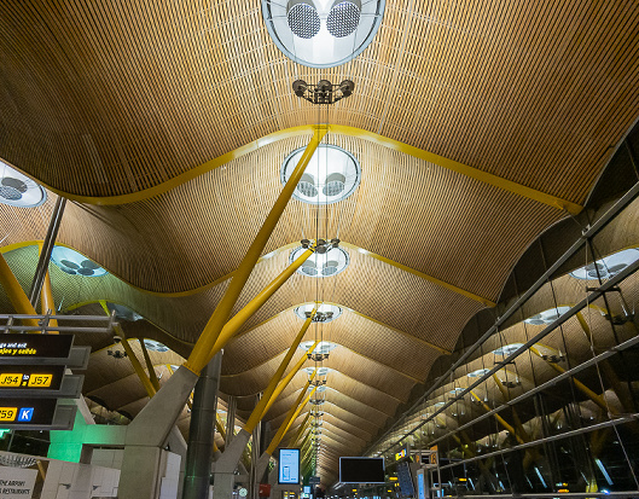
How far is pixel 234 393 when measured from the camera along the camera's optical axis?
3660 centimetres

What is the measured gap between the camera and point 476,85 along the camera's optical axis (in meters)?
11.6

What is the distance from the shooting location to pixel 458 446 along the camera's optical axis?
2069cm

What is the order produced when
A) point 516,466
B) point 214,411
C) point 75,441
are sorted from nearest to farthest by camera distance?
point 516,466, point 75,441, point 214,411

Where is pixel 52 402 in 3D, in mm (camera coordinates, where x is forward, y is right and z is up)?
(8082, -4246, -2443)

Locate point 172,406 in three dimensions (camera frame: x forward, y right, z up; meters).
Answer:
(14.86, -4.31, -4.60)

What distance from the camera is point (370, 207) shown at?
18188 millimetres

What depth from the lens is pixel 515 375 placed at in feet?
49.2

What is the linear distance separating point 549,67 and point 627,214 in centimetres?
335

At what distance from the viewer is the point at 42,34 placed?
407 inches

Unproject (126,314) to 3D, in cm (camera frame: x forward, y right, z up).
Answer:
(2756, -1041, -353)

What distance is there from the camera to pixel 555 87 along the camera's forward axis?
10.8 m

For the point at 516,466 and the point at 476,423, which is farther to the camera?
the point at 476,423

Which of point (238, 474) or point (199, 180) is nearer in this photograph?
point (199, 180)

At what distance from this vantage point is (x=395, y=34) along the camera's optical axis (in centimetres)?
1170

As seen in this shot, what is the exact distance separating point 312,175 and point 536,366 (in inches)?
373

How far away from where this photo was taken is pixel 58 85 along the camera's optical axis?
11.4m

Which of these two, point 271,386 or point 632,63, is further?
point 271,386

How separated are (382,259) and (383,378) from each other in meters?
16.4

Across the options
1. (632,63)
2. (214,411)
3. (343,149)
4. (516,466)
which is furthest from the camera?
(214,411)

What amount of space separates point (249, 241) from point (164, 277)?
340cm

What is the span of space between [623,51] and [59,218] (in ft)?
57.4

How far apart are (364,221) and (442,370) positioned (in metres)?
9.11
